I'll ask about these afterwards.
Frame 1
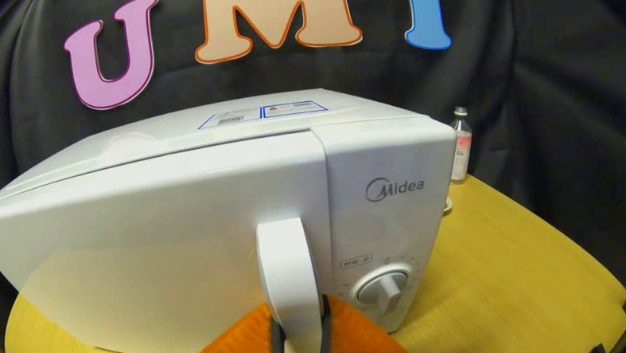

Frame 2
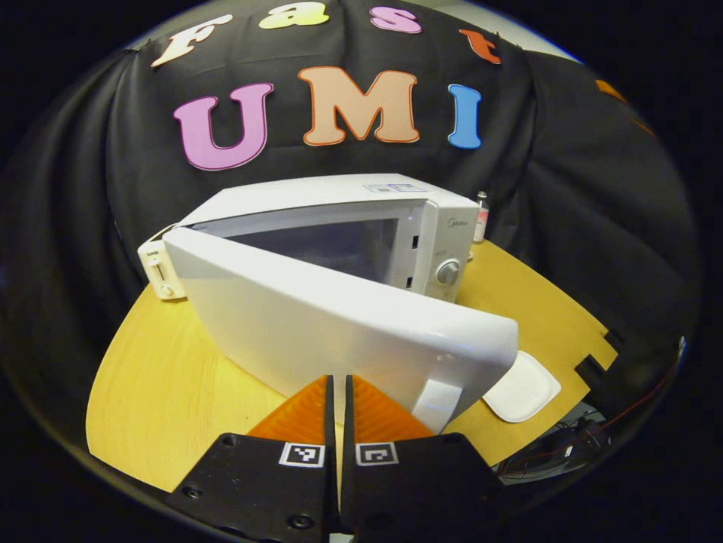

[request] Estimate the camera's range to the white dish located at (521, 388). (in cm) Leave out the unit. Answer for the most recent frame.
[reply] 25.9
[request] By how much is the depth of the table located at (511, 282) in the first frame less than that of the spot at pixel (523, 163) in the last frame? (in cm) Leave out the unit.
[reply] 50.7
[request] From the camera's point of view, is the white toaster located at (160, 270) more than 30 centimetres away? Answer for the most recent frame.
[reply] Yes.
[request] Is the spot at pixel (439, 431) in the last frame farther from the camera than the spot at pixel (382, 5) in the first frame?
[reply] No.
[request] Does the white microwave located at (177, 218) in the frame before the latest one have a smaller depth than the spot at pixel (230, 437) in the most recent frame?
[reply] No.
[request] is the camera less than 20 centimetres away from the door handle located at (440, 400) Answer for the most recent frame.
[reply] Yes.
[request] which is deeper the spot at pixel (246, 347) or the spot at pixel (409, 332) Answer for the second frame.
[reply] spot at pixel (246, 347)
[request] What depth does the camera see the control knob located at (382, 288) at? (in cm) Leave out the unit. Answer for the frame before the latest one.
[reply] 14.2
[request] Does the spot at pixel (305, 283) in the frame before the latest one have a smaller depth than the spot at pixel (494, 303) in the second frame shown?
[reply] Yes.
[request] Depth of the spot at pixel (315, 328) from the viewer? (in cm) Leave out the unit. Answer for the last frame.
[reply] 13.7
